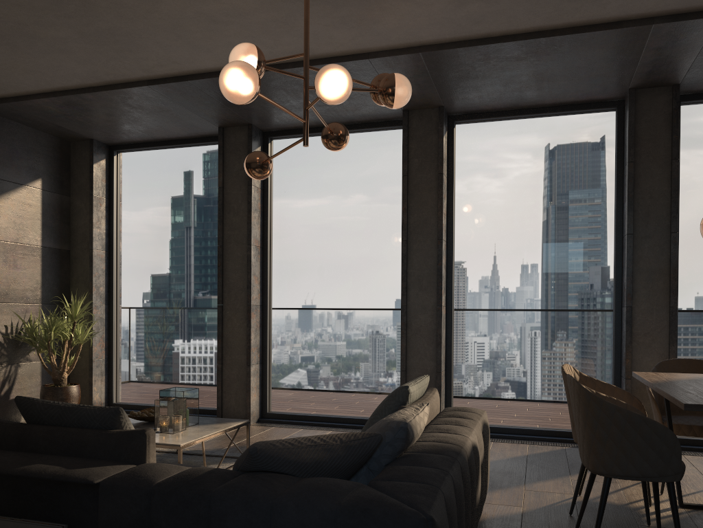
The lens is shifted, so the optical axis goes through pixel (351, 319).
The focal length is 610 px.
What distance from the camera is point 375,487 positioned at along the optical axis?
1.95 metres

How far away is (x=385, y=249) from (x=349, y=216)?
20.0 inches

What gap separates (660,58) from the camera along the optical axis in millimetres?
4436

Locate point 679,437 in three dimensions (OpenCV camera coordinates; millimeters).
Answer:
(2804, 1007, 5185)

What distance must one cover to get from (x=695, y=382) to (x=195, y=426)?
3170mm

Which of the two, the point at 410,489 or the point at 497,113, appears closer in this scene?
the point at 410,489

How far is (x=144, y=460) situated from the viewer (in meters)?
2.24

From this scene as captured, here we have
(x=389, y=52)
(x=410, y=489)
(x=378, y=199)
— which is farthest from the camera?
(x=378, y=199)

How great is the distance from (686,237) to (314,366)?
3.59 m

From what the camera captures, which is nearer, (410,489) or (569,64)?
(410,489)

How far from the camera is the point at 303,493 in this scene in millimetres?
1827

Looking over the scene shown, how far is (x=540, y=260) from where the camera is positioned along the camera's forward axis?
552 cm

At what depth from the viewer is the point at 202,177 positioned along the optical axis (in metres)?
6.55

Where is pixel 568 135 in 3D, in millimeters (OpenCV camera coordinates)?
(1952, -1649, 5446)

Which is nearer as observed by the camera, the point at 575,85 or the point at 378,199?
the point at 575,85

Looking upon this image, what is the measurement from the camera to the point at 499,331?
5.64m

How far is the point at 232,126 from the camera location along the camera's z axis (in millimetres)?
6145

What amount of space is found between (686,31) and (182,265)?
500cm

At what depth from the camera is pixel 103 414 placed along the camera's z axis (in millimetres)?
2324

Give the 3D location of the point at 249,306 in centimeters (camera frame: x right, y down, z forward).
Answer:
(-102, -13, 607)

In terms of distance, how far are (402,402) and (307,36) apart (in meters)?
2.06

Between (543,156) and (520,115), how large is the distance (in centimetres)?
43

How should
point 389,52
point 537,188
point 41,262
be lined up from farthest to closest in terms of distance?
point 41,262 > point 537,188 > point 389,52
